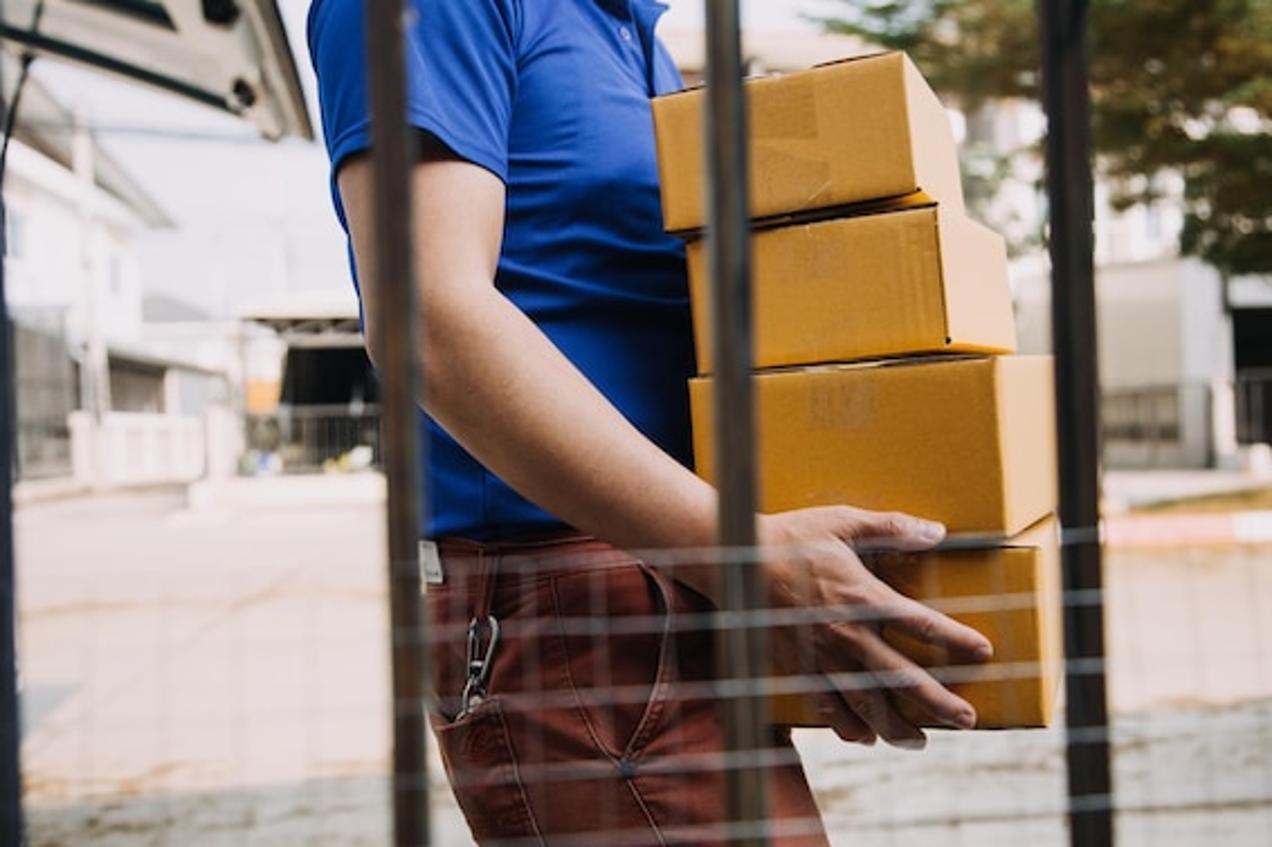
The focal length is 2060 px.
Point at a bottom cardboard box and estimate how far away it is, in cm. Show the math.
Pixel: (992, 609)
Endpoints: (774, 722), (1059, 589)
Apparent span = √((1059 − 774)² + (722 − 589)²) = 315 px
True span ≈ 21.7 cm
Distance from the camera = focal length × true span / apparent span = 2060 × 21.7 / 315 = 141.9 cm
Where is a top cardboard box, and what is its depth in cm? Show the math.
Pixel: (819, 144)
Endpoints: (659, 158), (951, 133)
Apparent span = √((951 − 659)² + (158 − 133)²) = 293 px
True span ≈ 20.8 cm
Distance from the camera = focal length × true span / apparent span = 2060 × 20.8 / 293 = 146.2 cm
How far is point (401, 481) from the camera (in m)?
1.193
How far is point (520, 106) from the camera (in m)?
1.475
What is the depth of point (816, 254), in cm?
146.5
